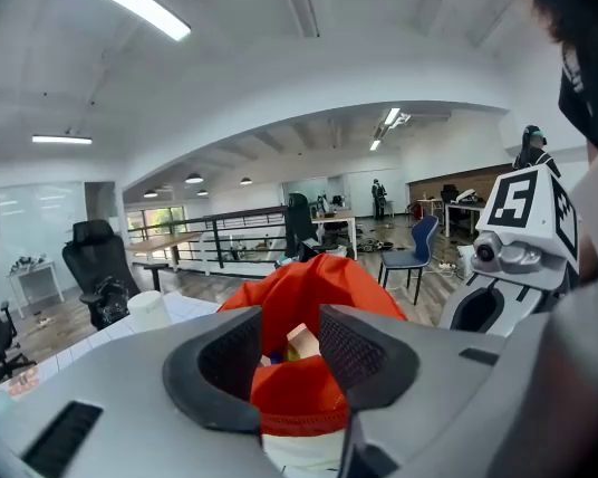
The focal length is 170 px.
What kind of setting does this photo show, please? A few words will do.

A large indoor office or workshop

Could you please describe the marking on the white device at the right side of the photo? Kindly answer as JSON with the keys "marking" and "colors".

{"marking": "square fiducial-style marker", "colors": ["black", "white"]}

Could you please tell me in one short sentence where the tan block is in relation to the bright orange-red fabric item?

The tan block is inside the orange-red fabric item.

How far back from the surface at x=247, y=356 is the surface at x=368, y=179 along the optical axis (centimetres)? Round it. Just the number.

516

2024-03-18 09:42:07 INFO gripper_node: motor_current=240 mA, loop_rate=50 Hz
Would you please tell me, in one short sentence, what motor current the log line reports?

The log line reports a motor current of 240 mA.

